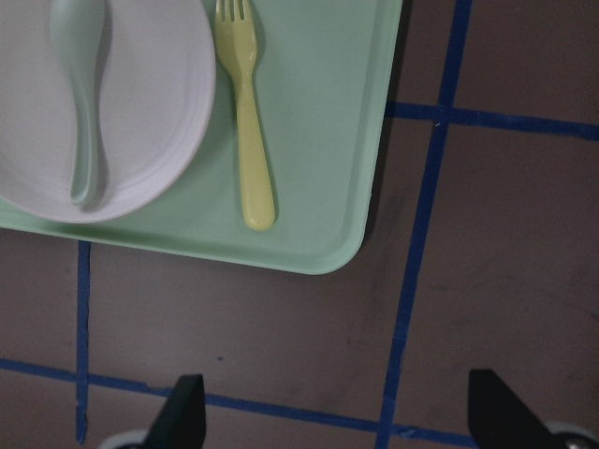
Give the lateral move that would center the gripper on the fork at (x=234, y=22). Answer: left: 0.056 m
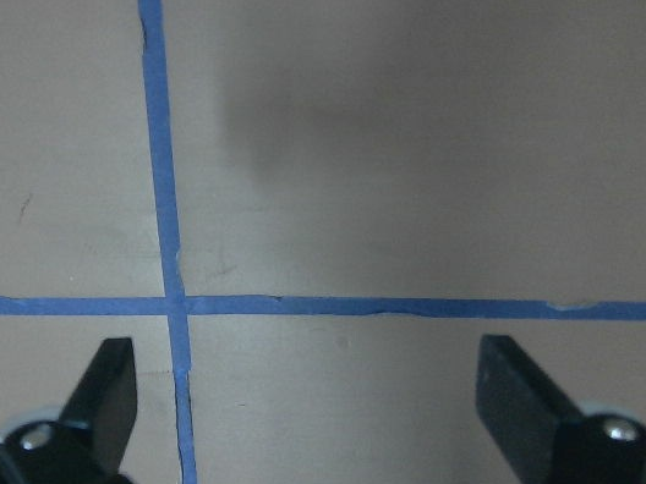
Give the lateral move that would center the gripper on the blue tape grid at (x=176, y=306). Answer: left: 0.058 m
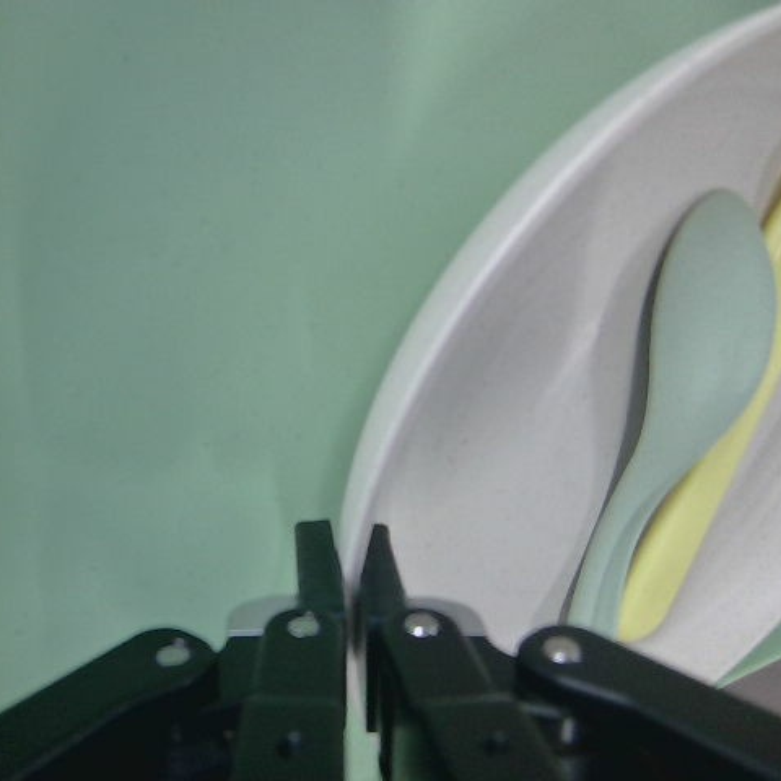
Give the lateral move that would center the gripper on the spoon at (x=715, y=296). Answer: right: 0.078 m
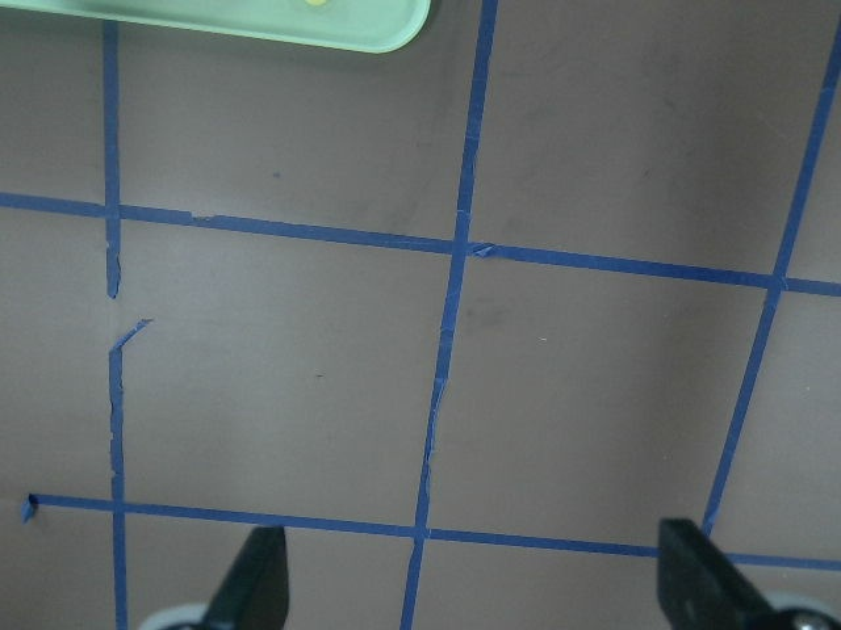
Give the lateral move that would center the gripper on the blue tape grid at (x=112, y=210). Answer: left: 0.230 m
